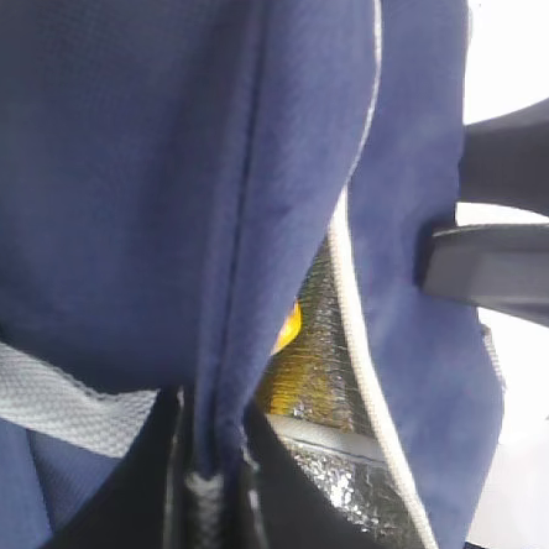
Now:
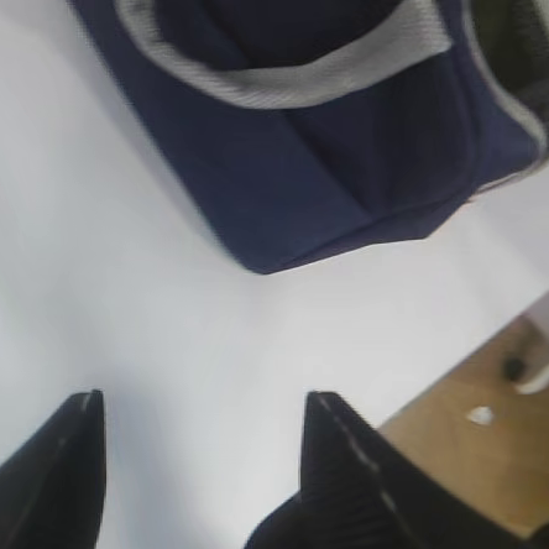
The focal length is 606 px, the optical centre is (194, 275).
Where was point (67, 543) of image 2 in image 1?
on the gripper
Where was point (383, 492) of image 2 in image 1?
on the gripper
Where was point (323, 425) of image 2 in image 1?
on the gripper
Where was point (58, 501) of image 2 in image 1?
on the gripper
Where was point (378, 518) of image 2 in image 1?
on the gripper
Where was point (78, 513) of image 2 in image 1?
on the gripper
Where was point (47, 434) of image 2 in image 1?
on the gripper
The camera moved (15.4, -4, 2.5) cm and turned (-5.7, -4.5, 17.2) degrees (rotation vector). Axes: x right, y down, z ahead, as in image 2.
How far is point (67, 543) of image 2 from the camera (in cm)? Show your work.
In image 1: it moves with the camera, so can't triangulate
Estimated depth ≈ 9.0 cm
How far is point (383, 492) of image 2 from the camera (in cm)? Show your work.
In image 1: it moves with the camera, so can't triangulate
Estimated depth ≈ 8.1 cm
